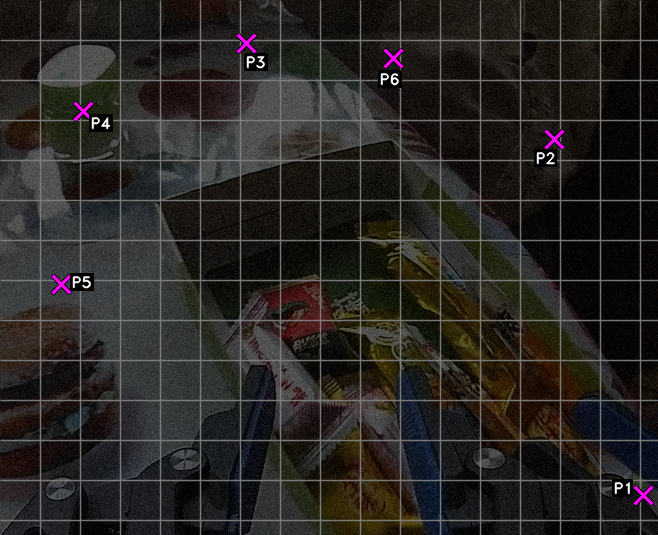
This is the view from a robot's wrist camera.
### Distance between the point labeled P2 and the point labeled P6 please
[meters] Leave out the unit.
0.255

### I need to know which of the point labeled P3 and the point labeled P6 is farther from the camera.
point labeled P6

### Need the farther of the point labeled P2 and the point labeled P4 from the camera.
point labeled P2

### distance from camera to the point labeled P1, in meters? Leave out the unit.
0.165

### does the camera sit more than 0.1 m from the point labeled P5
yes

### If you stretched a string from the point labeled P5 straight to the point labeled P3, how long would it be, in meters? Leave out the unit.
0.295

